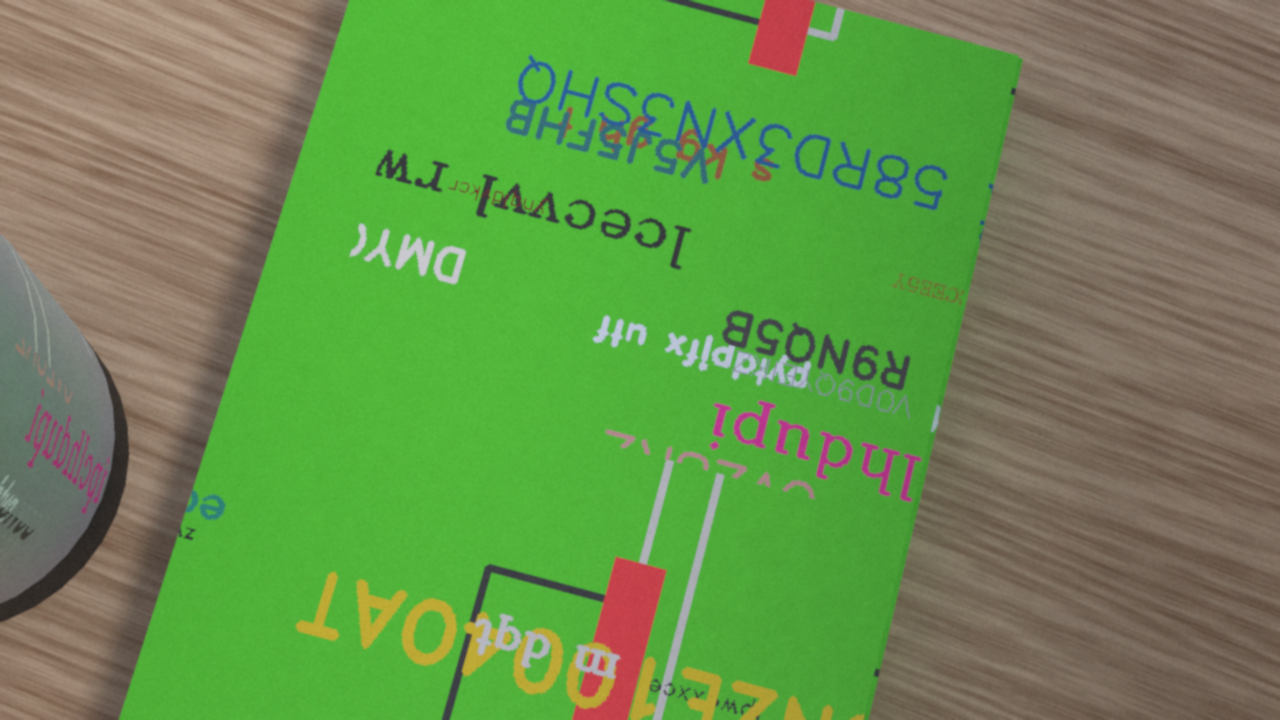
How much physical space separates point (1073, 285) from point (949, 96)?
1.77 inches

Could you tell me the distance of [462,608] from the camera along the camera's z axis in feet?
1.241

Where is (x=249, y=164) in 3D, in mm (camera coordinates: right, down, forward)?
(-74, -37, 416)

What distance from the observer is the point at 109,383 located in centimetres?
39.3

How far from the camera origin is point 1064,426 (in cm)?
41.1

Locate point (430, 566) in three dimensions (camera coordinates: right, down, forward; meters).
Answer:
(-0.036, 0.036, 0.380)

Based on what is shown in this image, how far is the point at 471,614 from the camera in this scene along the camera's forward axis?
1.240ft

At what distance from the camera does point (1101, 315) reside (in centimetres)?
41.7

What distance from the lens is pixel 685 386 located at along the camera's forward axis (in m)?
0.390

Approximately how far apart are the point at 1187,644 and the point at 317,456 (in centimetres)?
16.3

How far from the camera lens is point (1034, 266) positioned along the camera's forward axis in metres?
0.418

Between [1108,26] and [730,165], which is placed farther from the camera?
[1108,26]

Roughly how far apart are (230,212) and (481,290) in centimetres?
5.6

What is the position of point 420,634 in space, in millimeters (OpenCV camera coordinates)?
(-38, 47, 377)

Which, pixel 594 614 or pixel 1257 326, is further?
pixel 1257 326

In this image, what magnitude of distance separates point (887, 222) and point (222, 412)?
0.124 m

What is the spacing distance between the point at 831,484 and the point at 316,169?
10.9 cm

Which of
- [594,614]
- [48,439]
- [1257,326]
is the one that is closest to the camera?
[48,439]

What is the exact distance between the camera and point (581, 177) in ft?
1.306

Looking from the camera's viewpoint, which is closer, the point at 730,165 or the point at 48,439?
the point at 48,439

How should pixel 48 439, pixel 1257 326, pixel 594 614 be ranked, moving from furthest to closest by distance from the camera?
pixel 1257 326 → pixel 594 614 → pixel 48 439

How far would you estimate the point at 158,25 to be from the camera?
0.422 m

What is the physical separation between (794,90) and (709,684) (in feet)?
0.363
